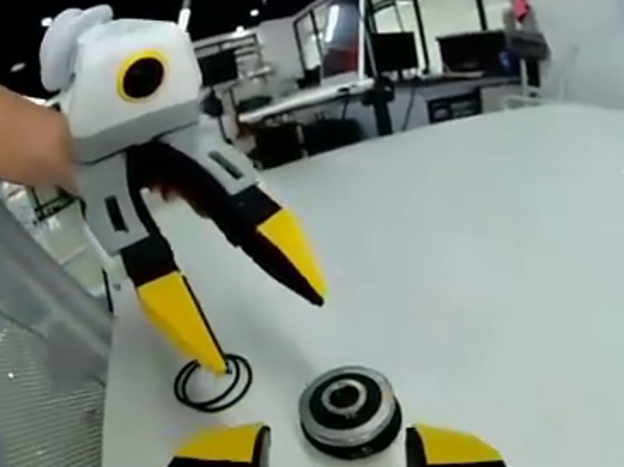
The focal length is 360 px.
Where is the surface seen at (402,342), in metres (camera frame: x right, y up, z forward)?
(0.047, -0.057, 0.180)

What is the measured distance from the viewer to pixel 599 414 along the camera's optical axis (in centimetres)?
10.2

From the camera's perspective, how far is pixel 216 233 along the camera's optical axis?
384 mm

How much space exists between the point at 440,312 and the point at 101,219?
0.605 feet

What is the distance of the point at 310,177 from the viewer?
1.577ft

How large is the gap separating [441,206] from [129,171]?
10.07 inches

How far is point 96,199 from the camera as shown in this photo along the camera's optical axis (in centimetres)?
15.4

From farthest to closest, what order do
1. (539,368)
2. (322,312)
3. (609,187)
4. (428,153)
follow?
(428,153) → (609,187) → (322,312) → (539,368)

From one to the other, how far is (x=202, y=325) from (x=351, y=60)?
60.4cm

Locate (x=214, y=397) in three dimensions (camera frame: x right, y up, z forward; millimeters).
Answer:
(-53, -87, 174)

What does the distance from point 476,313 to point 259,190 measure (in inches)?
5.29

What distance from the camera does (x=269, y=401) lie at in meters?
0.166

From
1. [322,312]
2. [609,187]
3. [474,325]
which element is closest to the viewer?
[474,325]

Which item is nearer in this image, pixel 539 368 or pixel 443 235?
pixel 539 368

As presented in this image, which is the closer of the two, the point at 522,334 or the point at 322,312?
the point at 522,334

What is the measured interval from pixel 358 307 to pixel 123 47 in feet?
0.626

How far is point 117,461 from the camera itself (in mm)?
142

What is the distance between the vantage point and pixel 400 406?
140mm

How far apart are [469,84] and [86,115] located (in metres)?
1.929

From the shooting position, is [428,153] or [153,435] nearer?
[153,435]

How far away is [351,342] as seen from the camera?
0.190 m

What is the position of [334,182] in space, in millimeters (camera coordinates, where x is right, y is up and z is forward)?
(27, 63, 440)

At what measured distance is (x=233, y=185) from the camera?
17.9 cm
